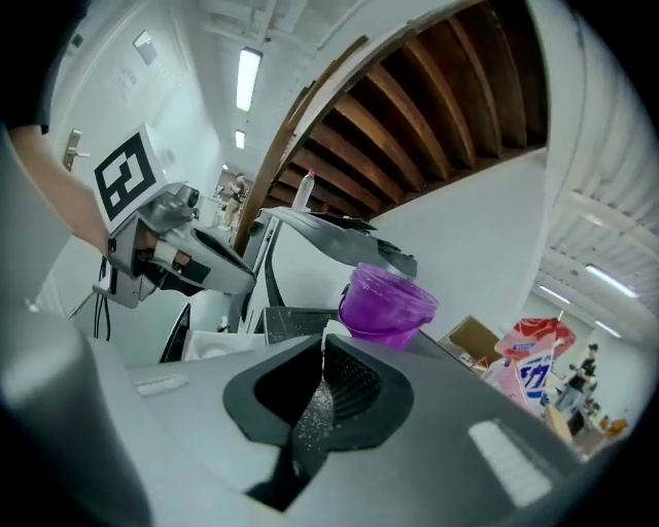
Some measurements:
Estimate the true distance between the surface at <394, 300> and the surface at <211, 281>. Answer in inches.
9
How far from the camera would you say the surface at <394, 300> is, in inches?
8
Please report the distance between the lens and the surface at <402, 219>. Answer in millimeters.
1514
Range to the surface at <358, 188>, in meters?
1.51
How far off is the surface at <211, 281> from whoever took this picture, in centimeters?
13
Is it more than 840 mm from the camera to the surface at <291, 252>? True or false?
False.
